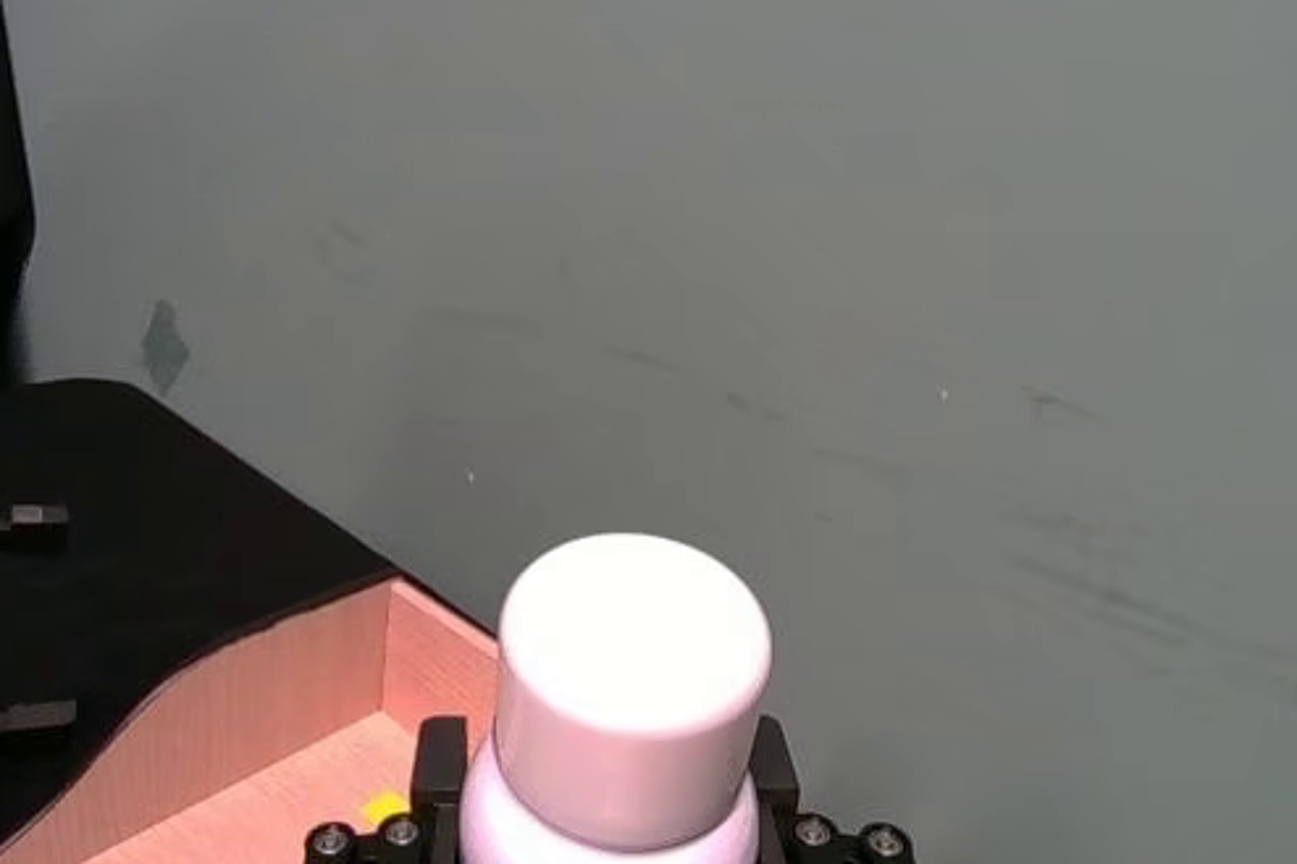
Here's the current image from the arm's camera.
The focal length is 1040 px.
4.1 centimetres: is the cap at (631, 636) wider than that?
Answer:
No
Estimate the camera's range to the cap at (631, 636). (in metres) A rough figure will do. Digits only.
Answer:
0.13
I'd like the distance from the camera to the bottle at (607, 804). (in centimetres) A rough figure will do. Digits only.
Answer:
12
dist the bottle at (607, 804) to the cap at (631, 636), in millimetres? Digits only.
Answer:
20
